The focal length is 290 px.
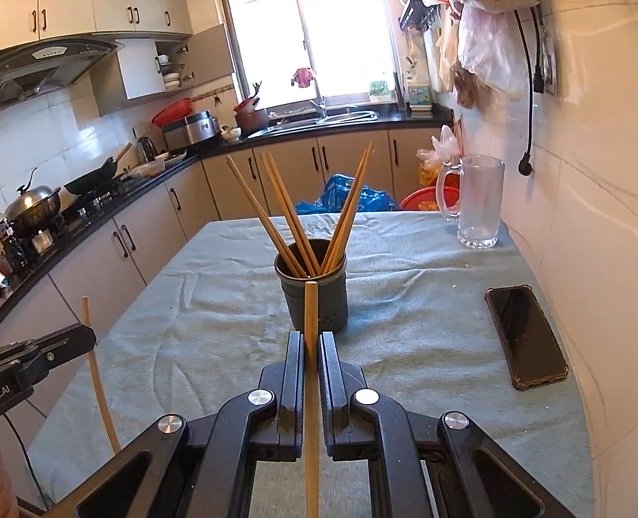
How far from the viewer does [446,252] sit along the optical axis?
463 millimetres

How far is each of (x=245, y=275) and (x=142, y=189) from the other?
1.011 metres

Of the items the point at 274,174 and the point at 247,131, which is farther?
the point at 247,131

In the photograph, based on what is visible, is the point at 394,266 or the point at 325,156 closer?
the point at 394,266

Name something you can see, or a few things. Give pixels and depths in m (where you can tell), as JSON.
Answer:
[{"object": "black phone", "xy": [526, 335], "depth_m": 0.283}, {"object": "glass mug", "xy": [476, 201]}]

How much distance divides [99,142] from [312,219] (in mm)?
1632

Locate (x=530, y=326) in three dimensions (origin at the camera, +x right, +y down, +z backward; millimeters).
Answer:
(272, 84, -291)

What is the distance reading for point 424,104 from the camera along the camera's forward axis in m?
1.520

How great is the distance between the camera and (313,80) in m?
1.555

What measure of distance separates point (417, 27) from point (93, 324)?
224.9 centimetres

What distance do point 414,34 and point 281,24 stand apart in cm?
94.3

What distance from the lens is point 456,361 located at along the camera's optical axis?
29.2 cm

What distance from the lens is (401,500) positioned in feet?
0.137

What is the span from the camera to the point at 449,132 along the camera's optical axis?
1.050m

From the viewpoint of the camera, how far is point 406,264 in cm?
45.4

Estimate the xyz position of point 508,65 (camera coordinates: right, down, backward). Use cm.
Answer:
(43.1, -43.4, -43.2)

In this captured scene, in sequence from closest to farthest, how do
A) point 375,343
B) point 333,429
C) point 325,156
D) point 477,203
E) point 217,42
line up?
point 333,429 → point 375,343 → point 477,203 → point 325,156 → point 217,42

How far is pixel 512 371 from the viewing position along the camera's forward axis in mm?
254
